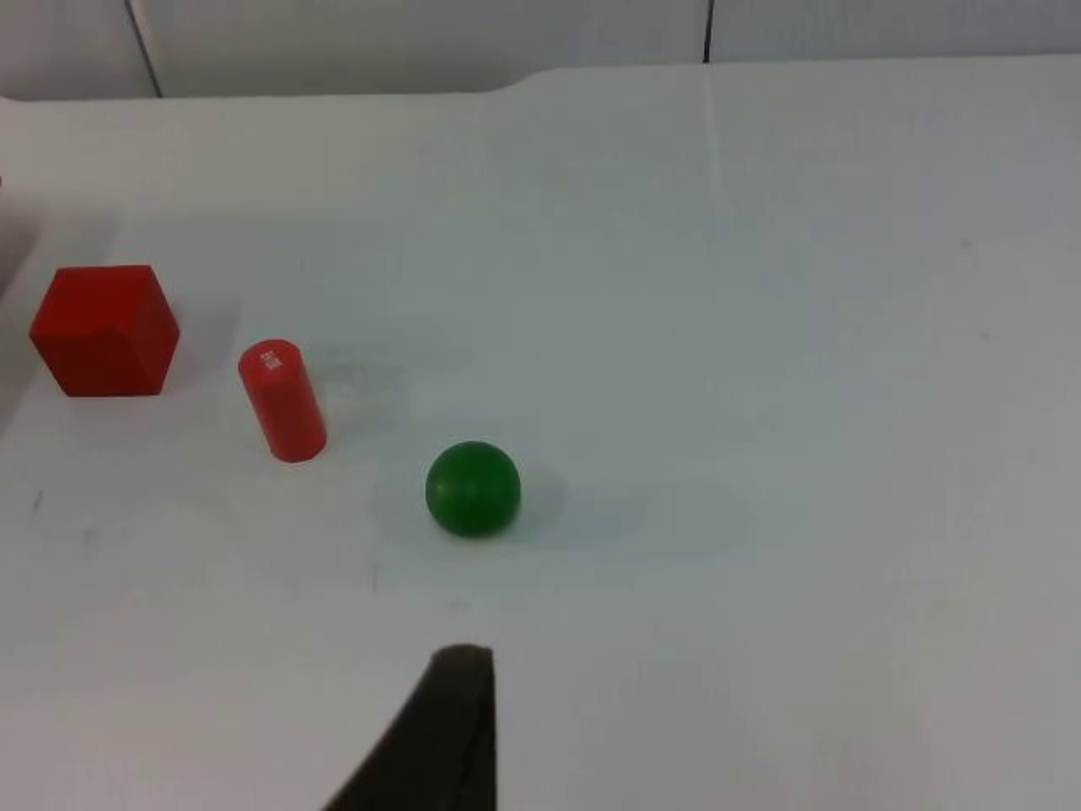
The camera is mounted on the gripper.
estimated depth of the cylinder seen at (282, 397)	47.5 cm
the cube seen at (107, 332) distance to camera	50.9 cm
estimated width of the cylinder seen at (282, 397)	2.9 cm
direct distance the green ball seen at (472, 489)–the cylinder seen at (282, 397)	9.9 cm
